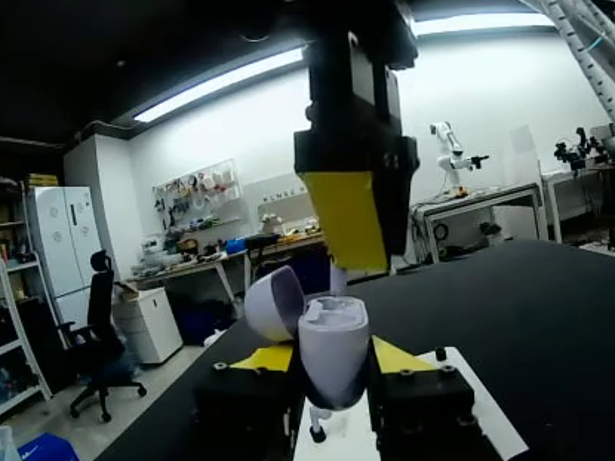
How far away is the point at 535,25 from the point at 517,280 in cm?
383.2

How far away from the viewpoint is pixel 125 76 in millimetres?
3022

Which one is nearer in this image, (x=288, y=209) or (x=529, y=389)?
(x=529, y=389)

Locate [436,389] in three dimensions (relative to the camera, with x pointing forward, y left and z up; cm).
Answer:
(6.6, -3.1, -4.0)

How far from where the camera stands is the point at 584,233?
8.142 feet

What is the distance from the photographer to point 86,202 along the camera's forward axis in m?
2.896

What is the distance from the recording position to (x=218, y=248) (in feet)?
10.542

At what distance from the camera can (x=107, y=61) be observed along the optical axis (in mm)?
2710

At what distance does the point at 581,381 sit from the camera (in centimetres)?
15.4

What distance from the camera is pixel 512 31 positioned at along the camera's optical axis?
2.451 m

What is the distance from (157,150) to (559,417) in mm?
4103

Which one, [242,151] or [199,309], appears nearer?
[199,309]

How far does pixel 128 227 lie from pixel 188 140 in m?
1.274

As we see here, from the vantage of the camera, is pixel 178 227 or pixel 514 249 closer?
pixel 514 249

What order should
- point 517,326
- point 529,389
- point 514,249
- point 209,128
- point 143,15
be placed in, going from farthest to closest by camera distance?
point 209,128, point 143,15, point 514,249, point 517,326, point 529,389

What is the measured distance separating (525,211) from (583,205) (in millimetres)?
935

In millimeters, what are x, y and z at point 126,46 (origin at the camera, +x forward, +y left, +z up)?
(2622, 2087, 2003)

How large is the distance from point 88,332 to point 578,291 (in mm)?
2271

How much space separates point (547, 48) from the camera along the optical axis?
2356 millimetres

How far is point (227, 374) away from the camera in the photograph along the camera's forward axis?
0.082 m

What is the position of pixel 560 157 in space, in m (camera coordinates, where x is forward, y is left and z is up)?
(2.210, -2.406, 0.691)

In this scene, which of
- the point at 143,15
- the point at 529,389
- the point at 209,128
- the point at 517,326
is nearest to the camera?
the point at 529,389

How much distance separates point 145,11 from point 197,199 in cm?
217.7
